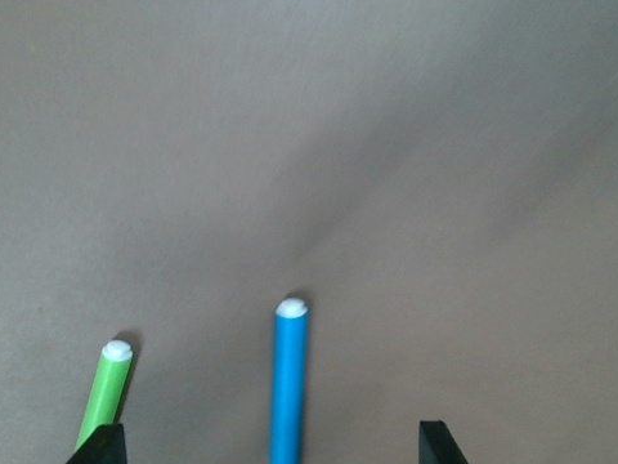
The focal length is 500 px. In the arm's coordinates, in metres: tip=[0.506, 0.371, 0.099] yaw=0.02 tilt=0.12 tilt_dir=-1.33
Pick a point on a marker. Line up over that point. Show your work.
Marker: at (292, 312)
Spot straight below the gripper: (277, 329)
Offset right in the picture ≈ 0.007 m
Offset up in the picture ≈ 0.009 m
Picture right, in the arm's axes = (cos(yaw), sin(yaw)) = (cos(0.02), sin(0.02)) = (1.000, 0.020)
Picture up, in the arm's axes = (-sin(yaw), cos(yaw)) = (-0.020, 1.000)
Move = offset right · picture right + offset up · picture up = 0.007 · (1.000, 0.020) + 0.009 · (-0.020, 1.000) = (0.007, 0.009) m
Goal = tip + move = (0.506, 0.371) + (0.007, 0.009) = (0.513, 0.380) m
Distance to move = √(0.007² + 0.009²) = 0.011 m
Lined up to begin with (within 0.02 m)? 0.011 < 0.02, so yes
